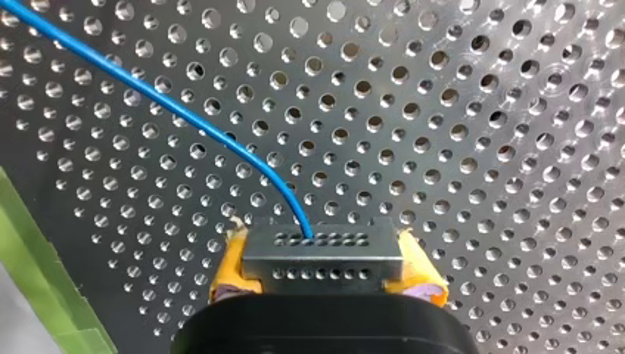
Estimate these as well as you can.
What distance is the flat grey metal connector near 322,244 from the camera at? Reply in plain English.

Depth: 11.8 cm.

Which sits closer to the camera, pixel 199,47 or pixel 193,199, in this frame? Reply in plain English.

Pixel 199,47 is the nearer one.

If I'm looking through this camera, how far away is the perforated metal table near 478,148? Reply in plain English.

24.2 cm from the camera.

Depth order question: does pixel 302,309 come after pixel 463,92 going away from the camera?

Nope.

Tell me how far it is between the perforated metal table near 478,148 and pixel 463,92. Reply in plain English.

roughly 3.3 cm

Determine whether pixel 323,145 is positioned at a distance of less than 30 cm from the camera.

Yep.

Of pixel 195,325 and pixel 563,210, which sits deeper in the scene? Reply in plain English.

Pixel 563,210 is deeper.

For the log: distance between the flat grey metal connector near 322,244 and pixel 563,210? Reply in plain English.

That's roughly 19.4 cm.

